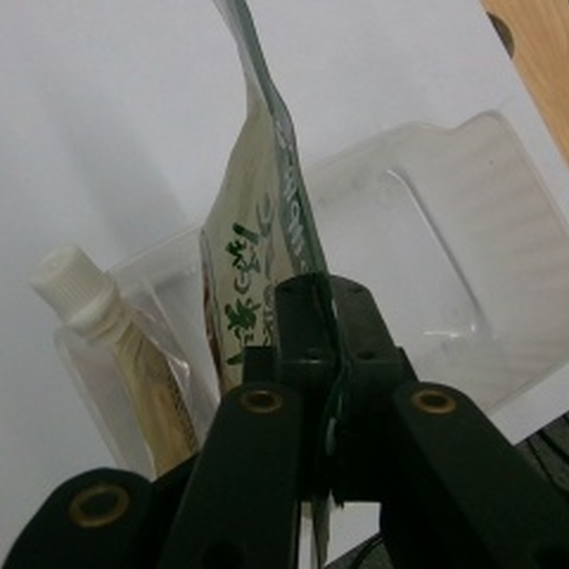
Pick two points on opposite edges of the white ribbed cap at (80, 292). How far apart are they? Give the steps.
Physical span ≈ 1.6 cm
Endpoints: (59, 314), (101, 272)
Span in the image = sqrt((101 - 59)^2 + (314 - 272)^2) = 59 px
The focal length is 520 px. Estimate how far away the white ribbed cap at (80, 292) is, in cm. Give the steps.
Distance from the camera = focal length * physical span / span in the image = 520 * 1.6 / 59 = 14.1 cm
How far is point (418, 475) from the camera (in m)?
0.066
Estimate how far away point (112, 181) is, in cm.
31.0
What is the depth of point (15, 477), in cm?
28.3
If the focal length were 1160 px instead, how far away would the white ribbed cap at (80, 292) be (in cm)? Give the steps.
Distance from the camera = focal length * physical span / span in the image = 1160 * 1.6 / 59 = 31.5 cm
